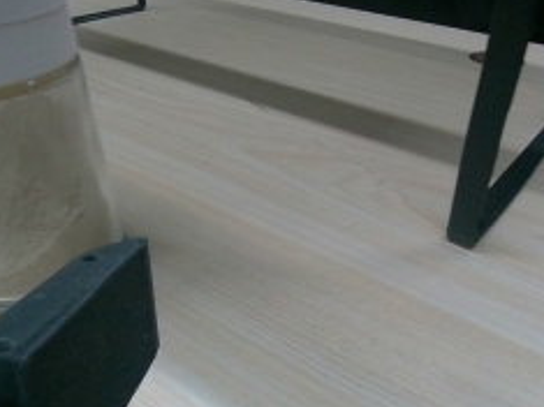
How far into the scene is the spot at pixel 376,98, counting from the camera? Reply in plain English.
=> From the viewpoint of this photo, the spot at pixel 376,98 is 27.4 cm away.
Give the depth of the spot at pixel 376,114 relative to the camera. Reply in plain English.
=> Looking through the camera, the spot at pixel 376,114 is about 25.5 cm away.
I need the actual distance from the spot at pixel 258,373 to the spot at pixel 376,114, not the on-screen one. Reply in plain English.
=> Going straight from the spot at pixel 258,373 to the spot at pixel 376,114 covers 17.1 cm.
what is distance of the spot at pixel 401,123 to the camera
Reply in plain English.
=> The distance from the camera to the spot at pixel 401,123 is 24.6 cm.
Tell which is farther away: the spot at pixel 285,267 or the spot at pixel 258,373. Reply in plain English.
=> Between the spot at pixel 285,267 and the spot at pixel 258,373, the greater distance from the camera belongs to the spot at pixel 285,267.
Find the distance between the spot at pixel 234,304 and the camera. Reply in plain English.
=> Along the camera's viewing axis, the spot at pixel 234,304 is 14.1 cm out.
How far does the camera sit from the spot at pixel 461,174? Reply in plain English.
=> Looking through the camera, the spot at pixel 461,174 is about 14.5 cm away.
